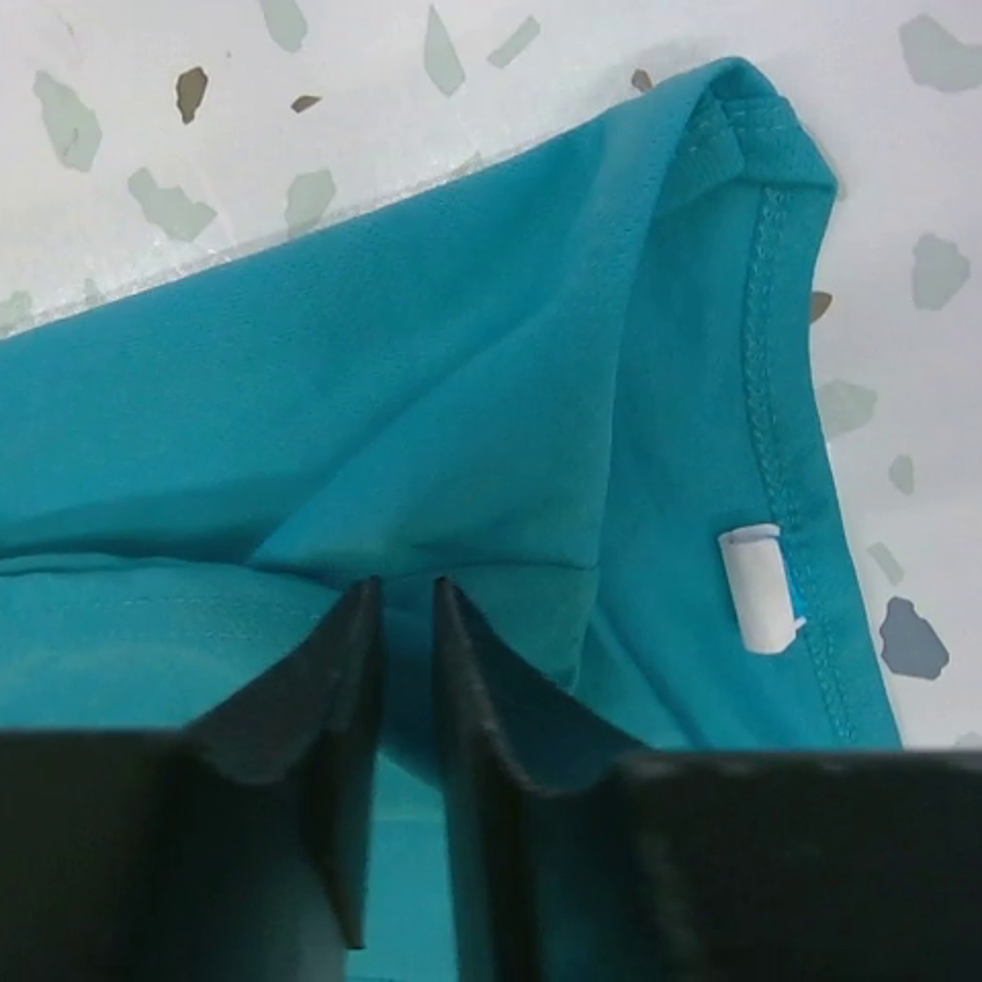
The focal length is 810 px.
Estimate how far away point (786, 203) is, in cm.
14.8
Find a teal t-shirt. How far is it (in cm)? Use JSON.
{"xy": [356, 410], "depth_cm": 17.0}
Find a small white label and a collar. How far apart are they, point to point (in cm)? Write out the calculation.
Small white label: at (753, 586), depth ≈ 16.6 cm
Collar: at (784, 307), depth ≈ 15.7 cm
Offset across the image ≈ 5.6 cm
Depth offset = 16.6 - 15.7 = 0.9 cm
Straight-line distance = √(offset across the image² + depth offset²) = √(5.6² + 0.9²) = 5.7 cm
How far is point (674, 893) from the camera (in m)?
0.030
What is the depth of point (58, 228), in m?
0.171
